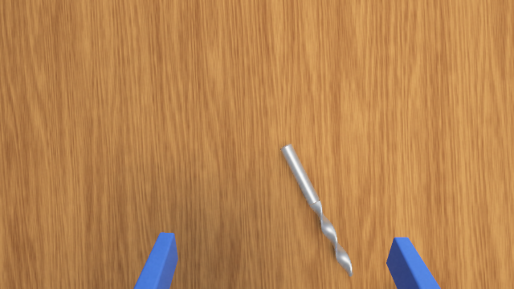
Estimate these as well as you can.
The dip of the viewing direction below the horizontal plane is 83 deg.
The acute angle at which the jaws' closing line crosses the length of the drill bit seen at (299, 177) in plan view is 62 deg.
